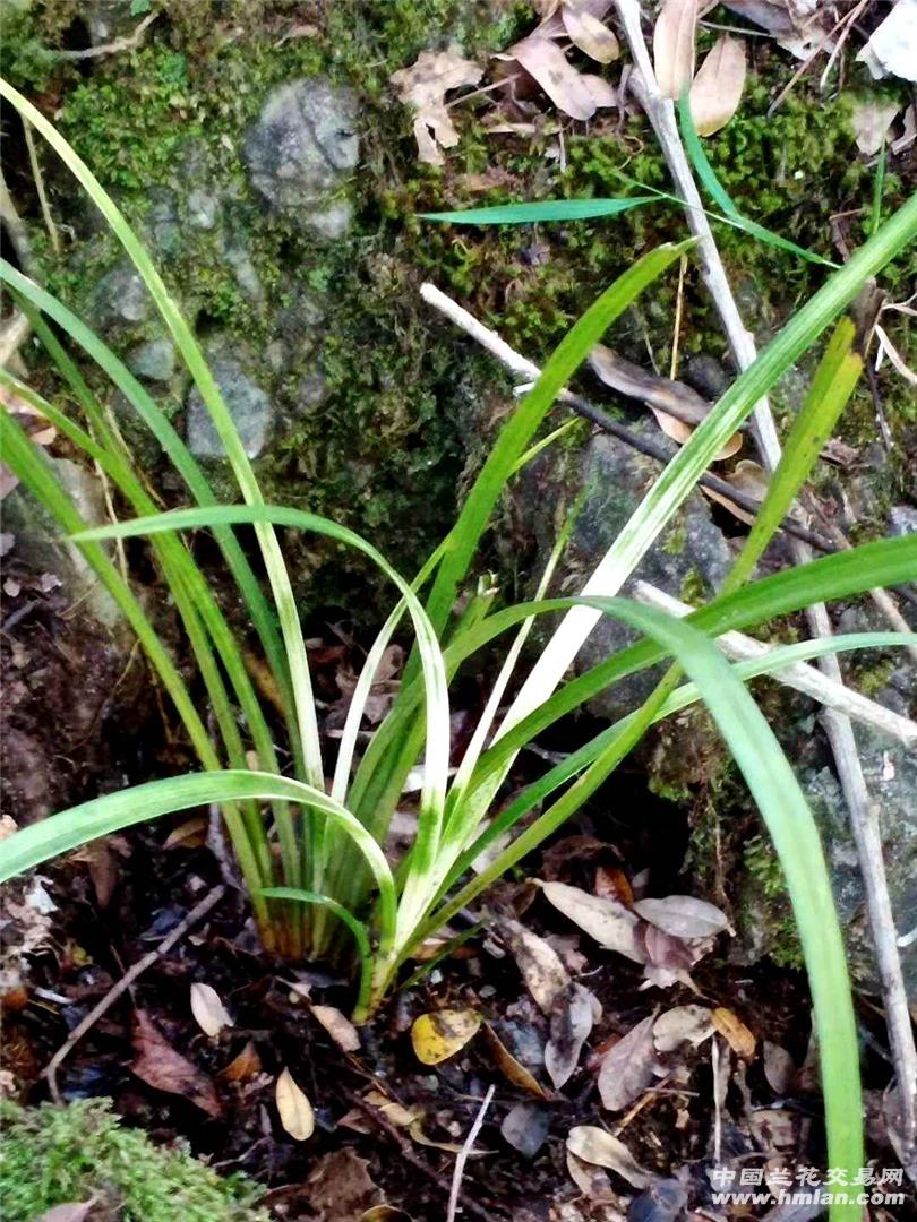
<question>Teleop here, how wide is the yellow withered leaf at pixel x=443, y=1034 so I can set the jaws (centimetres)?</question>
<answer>2.2</answer>
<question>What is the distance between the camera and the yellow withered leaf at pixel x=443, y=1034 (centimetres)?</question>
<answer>61.9</answer>
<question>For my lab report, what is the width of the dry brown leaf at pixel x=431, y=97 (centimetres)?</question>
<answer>3.8</answer>
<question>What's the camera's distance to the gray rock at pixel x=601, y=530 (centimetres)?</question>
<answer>65.0</answer>
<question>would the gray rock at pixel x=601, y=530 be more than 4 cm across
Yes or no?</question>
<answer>Yes.</answer>
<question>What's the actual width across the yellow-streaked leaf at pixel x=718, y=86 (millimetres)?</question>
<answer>24</answer>
